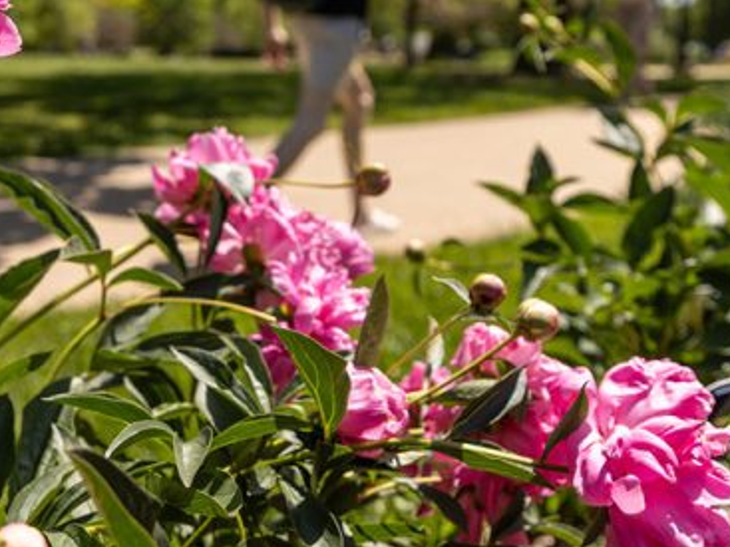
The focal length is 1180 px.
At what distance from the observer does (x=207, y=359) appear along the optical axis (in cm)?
116

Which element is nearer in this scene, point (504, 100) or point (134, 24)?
point (504, 100)

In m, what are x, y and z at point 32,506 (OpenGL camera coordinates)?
(-0.30, -0.21, -1.04)

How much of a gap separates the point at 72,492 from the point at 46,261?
25 centimetres

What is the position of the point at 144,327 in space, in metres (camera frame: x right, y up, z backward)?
(-0.25, -0.06, -1.35)

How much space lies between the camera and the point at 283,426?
1.05 meters

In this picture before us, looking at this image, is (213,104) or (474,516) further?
(213,104)

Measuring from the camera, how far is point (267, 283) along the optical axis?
1.33 m

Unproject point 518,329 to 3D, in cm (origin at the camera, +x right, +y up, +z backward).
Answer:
(13, -5, -102)

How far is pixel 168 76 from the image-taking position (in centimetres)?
1842

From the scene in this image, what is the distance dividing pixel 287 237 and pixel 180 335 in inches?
6.8

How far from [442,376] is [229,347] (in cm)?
25

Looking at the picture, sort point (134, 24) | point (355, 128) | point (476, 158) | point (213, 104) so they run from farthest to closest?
point (134, 24) > point (213, 104) > point (476, 158) > point (355, 128)

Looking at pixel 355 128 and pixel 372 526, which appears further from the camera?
pixel 355 128

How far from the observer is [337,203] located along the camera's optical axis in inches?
217

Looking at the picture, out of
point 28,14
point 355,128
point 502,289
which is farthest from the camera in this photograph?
point 28,14

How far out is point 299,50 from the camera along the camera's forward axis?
16.0 feet

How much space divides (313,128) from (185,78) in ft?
44.0

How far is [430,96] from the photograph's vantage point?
1367 cm

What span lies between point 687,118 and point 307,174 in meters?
4.42

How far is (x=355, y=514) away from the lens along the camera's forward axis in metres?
1.39

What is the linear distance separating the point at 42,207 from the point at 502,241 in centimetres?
370

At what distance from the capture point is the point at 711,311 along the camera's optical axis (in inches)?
84.3
